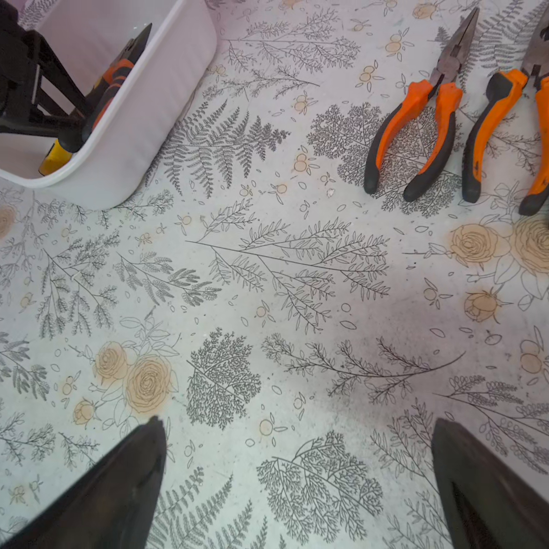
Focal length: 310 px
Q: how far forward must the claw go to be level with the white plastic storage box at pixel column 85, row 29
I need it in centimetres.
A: Approximately 33.3 cm
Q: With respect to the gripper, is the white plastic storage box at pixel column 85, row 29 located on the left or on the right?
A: Left
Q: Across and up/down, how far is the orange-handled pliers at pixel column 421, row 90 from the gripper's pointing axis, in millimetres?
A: 93 mm to the right, then 96 mm up
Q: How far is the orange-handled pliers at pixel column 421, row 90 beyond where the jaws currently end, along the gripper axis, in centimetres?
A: Approximately 19.9 cm
